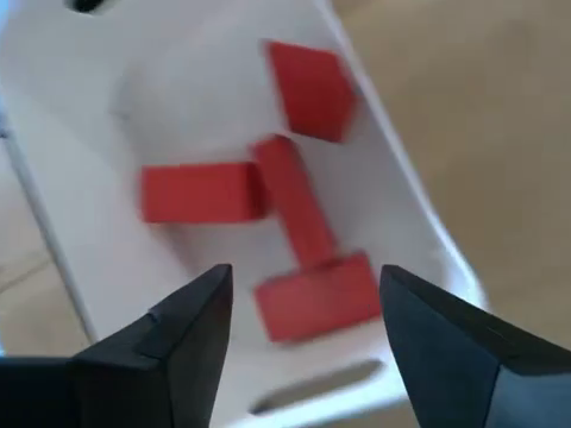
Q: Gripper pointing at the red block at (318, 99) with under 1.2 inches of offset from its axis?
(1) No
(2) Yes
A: 1
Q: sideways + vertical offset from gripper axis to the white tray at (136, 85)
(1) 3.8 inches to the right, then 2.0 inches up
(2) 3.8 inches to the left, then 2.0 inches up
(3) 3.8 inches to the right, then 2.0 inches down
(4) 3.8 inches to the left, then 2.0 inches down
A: 2
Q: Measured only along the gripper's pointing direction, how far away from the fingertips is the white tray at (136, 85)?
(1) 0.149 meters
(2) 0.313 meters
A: 1
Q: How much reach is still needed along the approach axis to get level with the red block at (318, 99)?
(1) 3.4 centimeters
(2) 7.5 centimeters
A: 2
